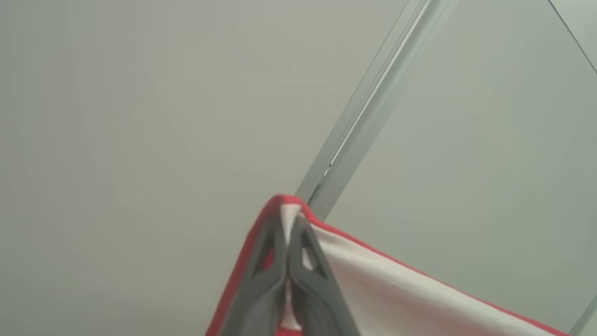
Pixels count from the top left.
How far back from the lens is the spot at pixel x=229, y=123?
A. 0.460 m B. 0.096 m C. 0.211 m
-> A.
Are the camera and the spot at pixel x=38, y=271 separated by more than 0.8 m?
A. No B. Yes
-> A.
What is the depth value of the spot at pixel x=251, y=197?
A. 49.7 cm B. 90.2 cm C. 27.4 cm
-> A.
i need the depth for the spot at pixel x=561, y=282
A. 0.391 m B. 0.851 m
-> B.
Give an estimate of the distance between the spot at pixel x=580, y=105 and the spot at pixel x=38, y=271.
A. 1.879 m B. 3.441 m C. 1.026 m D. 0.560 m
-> C.
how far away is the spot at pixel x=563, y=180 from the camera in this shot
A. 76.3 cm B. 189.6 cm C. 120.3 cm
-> A.
